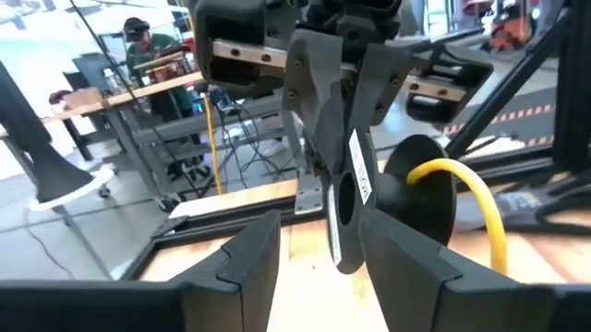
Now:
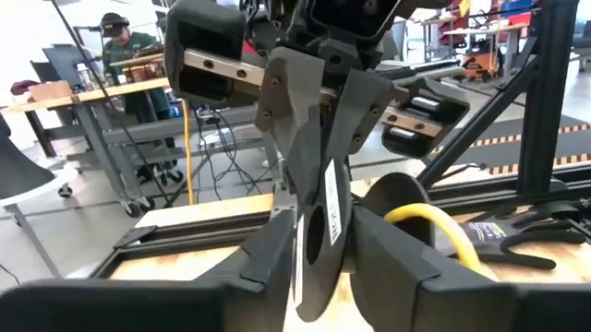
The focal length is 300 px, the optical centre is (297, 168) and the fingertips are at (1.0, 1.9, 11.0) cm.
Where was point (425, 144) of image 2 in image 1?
[449, 109]
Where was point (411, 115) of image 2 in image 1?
[433, 82]
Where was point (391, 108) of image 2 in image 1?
[413, 76]
